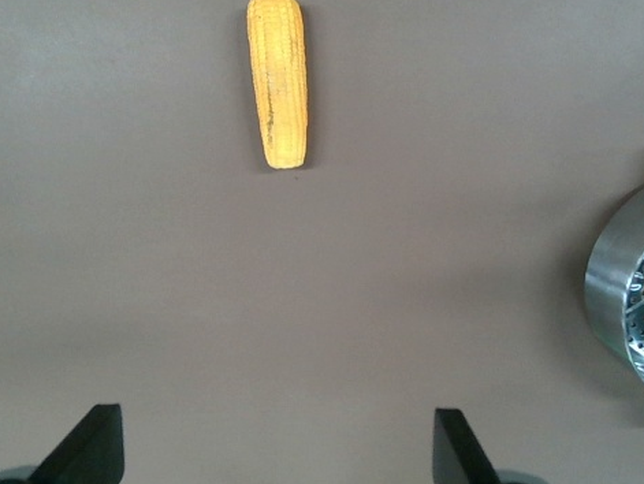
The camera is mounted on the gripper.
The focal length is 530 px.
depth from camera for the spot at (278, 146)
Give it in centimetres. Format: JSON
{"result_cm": 49}
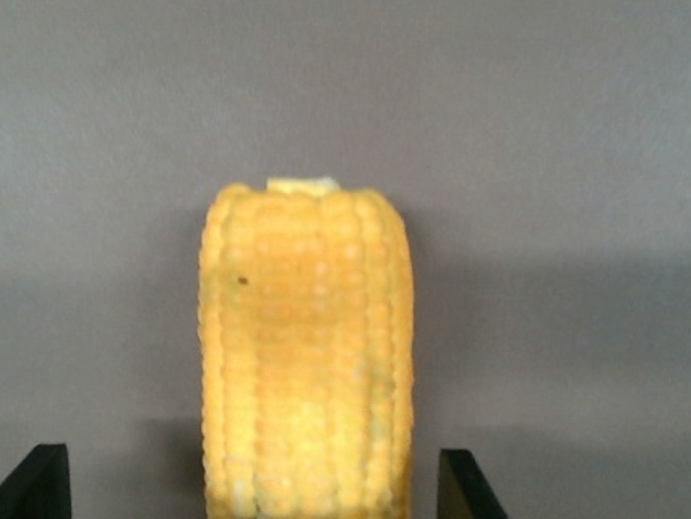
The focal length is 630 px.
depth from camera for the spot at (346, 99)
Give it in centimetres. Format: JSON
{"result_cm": 17}
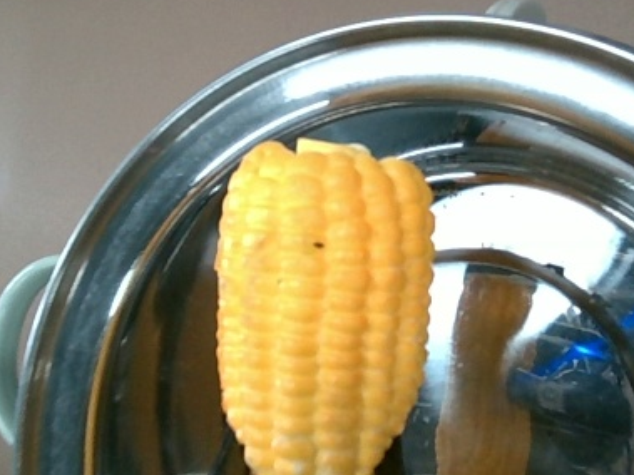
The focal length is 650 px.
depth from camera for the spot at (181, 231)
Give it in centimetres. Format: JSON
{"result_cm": 20}
